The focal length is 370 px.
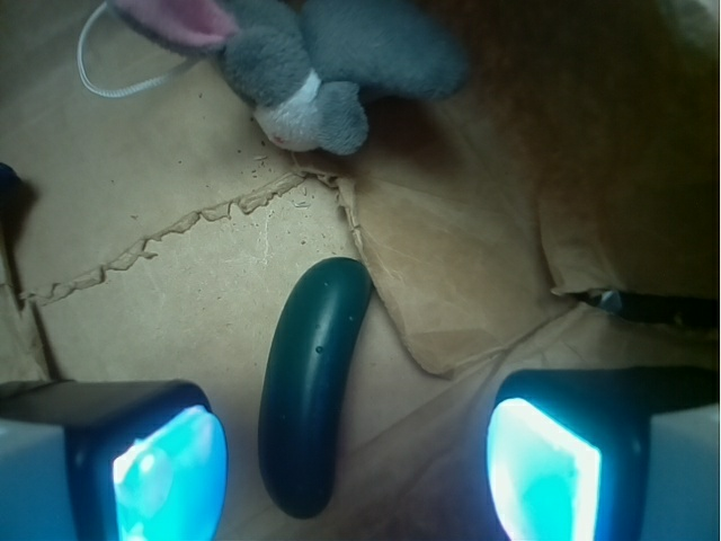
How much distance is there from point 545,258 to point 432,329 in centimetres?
4.8

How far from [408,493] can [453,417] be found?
27mm

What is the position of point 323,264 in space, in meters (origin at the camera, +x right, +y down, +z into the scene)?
(-0.005, -0.003, 0.108)

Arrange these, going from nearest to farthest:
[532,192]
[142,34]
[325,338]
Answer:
[142,34]
[325,338]
[532,192]

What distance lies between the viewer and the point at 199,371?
0.372ft

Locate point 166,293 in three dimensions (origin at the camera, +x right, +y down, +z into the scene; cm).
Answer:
(-5.6, 0.6, 11.6)

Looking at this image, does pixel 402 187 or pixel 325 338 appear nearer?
pixel 325 338

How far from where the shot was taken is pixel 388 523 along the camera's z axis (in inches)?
4.36

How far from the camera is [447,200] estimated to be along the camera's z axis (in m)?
0.127

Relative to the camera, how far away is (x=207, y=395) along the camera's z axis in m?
0.113

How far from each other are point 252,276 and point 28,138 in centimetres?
9.1

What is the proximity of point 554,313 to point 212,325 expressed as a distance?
0.369 feet

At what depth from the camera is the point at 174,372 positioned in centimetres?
11.3

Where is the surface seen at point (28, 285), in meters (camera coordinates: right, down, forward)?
(-0.100, 0.003, 0.111)

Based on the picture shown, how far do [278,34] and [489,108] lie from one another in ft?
0.258

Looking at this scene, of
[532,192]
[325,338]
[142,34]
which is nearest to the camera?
[142,34]

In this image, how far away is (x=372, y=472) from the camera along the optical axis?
11.2 cm

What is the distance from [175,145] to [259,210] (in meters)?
0.036

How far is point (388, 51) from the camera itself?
0.265 ft

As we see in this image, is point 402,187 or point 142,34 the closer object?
point 142,34

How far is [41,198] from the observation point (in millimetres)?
115

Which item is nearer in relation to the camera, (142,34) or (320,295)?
(142,34)

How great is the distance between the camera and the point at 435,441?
0.115m
